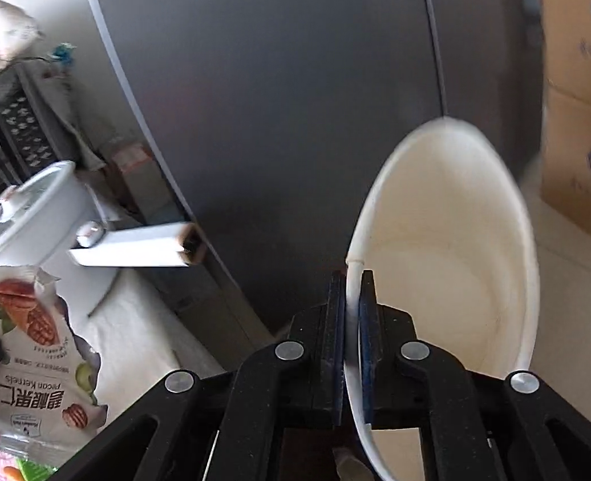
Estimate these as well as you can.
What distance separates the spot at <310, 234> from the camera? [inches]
19.3
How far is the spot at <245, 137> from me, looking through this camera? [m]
0.375
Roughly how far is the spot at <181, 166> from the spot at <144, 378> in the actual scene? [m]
0.239
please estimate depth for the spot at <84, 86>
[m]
0.736
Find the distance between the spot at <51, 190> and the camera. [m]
0.387
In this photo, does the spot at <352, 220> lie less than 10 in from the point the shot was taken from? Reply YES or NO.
NO
